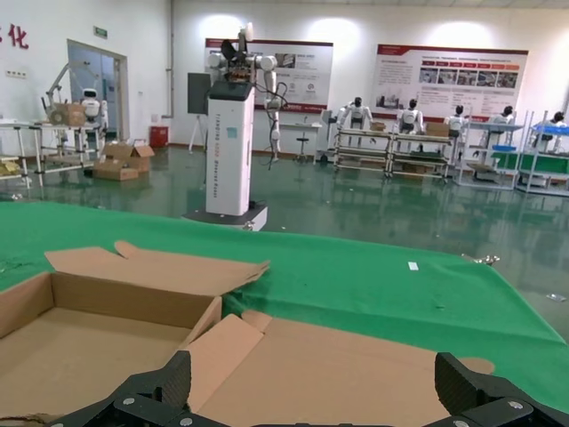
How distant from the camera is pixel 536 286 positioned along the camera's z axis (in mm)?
2488

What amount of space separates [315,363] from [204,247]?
0.405 metres

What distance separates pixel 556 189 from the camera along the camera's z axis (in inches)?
209.29

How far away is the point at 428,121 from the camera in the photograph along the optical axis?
19.958ft

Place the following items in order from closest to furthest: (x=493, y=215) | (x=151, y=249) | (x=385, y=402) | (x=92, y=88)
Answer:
(x=385, y=402)
(x=151, y=249)
(x=493, y=215)
(x=92, y=88)

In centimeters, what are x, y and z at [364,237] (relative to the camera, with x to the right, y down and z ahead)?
(72.7, 19.8, 323.2)

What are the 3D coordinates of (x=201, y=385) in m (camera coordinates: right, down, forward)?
(-0.080, 0.159, 0.324)

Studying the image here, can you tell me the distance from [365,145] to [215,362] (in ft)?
20.108

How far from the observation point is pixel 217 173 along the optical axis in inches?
101.35

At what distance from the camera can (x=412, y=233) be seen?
337.9 cm

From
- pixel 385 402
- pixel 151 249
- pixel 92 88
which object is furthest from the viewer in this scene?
pixel 92 88

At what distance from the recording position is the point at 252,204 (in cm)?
299.4

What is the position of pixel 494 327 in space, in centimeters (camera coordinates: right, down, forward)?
(30.7, 16.5, 50.9)

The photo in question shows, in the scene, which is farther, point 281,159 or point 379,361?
point 281,159

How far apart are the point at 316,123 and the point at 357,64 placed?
1.239 metres

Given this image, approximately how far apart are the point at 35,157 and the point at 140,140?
201.4cm

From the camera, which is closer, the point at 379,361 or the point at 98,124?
the point at 379,361

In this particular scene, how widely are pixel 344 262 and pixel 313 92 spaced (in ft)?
20.198

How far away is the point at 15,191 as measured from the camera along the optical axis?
12.448 feet

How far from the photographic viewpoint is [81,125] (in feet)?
15.226

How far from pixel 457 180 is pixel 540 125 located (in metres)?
1.364

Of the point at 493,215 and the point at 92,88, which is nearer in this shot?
the point at 493,215

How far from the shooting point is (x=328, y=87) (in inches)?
248.26
